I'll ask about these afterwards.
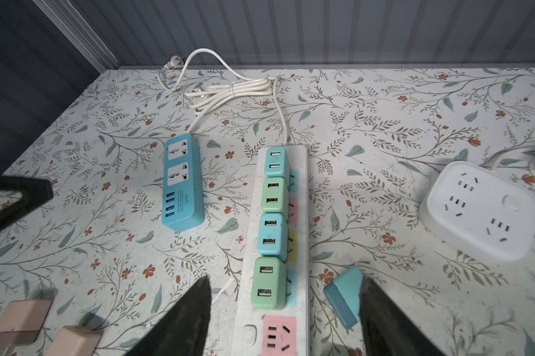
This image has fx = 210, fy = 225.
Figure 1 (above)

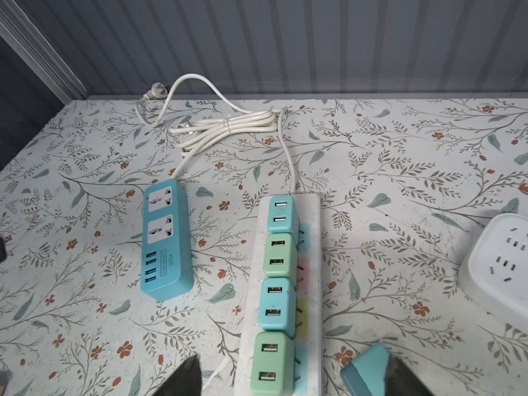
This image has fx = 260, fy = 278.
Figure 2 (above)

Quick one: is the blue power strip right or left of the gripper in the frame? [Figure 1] left
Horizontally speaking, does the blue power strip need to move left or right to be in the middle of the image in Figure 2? right
